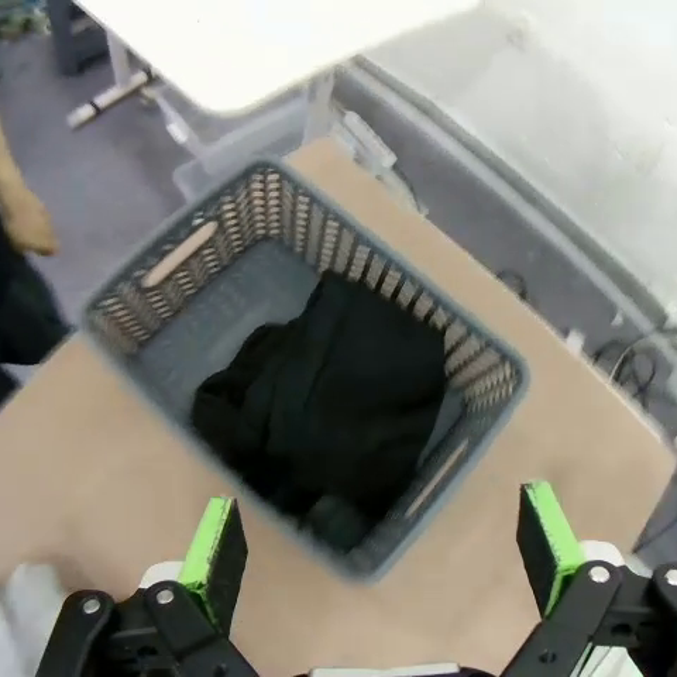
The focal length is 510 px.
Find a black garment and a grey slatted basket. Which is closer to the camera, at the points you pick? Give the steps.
Black garment: at (329, 402), depth ~ 35.8 cm
Grey slatted basket: at (484, 370), depth ~ 44.0 cm
Comparison: 35.8 < 44.0
Closer: black garment
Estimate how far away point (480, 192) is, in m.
1.70
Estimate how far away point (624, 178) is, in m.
1.36
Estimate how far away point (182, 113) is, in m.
1.53
